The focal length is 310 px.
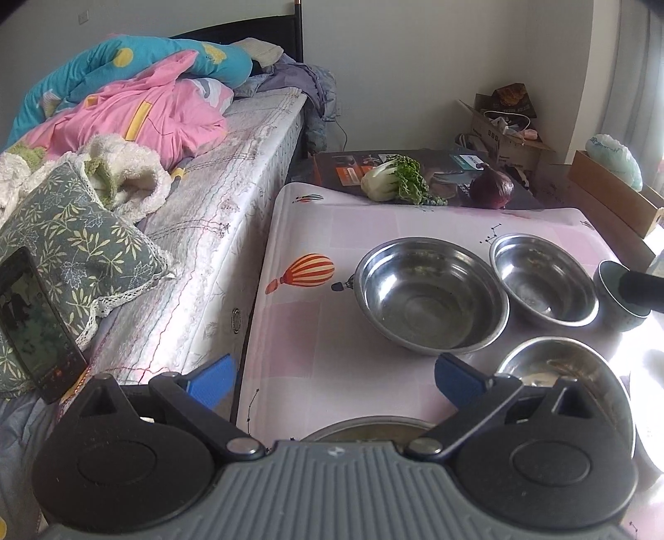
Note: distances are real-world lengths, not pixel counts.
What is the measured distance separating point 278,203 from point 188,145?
240 millimetres

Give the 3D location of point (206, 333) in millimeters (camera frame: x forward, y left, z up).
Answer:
(360, 161, -65)

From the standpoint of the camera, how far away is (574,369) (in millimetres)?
246

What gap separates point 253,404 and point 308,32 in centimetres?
171.9

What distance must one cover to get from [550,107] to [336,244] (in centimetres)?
151.4

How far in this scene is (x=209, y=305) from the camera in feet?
1.23

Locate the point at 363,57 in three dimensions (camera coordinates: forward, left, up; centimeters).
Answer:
(133.0, -14.9, 119.0)

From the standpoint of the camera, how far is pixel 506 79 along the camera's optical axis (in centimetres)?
129.2

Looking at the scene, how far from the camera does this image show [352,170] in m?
0.69

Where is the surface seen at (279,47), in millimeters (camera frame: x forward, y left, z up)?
(1215, 279, 1176)

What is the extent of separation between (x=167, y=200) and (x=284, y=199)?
0.688ft

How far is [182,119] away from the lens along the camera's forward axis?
58.0cm

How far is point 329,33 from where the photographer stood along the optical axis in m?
1.24

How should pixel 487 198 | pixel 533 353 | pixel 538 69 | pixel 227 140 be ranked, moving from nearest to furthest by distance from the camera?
pixel 533 353 < pixel 487 198 < pixel 227 140 < pixel 538 69

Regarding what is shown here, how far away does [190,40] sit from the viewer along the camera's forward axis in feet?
2.19

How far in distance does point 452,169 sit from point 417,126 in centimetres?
109.1

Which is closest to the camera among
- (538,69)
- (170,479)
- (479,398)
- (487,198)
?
(170,479)

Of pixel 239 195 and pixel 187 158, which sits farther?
pixel 187 158

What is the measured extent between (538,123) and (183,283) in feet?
5.72

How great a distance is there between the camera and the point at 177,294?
11.10 inches

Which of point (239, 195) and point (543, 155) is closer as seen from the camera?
point (239, 195)

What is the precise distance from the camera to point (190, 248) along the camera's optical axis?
13.01 inches

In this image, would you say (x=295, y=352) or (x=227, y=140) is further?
(x=227, y=140)
